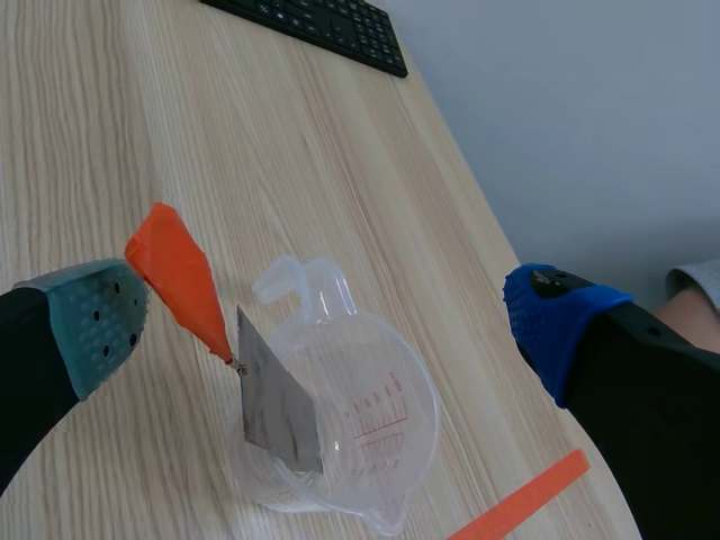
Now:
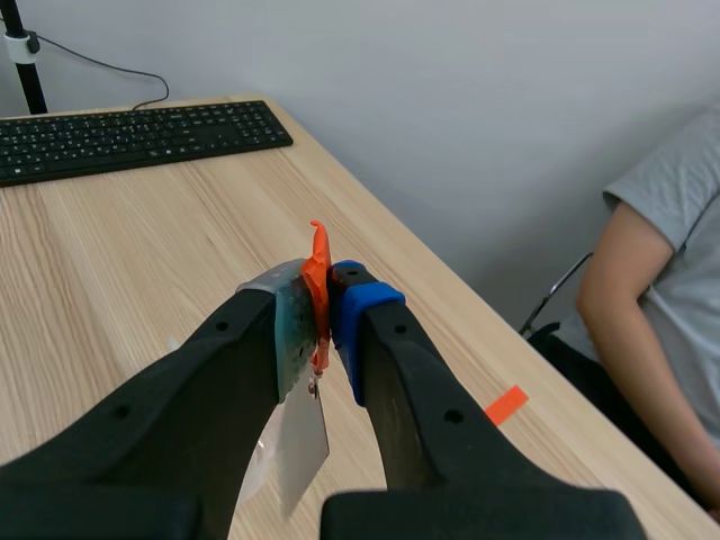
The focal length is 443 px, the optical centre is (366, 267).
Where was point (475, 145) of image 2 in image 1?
[568, 166]
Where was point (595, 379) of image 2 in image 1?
hidden
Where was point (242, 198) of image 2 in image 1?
[347, 111]
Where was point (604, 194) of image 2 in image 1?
[674, 271]
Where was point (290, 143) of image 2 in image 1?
[404, 75]
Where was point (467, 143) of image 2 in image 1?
[562, 161]
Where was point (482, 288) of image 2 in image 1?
hidden
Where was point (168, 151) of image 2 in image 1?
[279, 15]
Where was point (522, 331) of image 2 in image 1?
hidden
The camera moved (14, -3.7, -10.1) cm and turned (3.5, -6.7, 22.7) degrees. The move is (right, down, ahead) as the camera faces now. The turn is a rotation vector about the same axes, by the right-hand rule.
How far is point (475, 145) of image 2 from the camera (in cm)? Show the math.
In image 1: (568, 166)
Lens distortion: small
Corrected for the turn = (568, 166) rotated by (-3.5, 6.7, -22.7) degrees = (576, 106)
Shift in x = 576 − 475 = 101 px
Pixels from centre = 576 − 366 = 210 px
Depth = (focal length × move right − pixels from centre × move ahead) ÷ shift = (443 × 14 − 210 × (-10.1)) ÷ 101 = (6202 − (-2121)) ÷ 101 = 8323 ÷ 101 = 82.4 cm
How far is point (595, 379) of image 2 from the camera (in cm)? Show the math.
In image 1: hidden, so can't triangulate
Estimated depth ≈ 71.3 cm
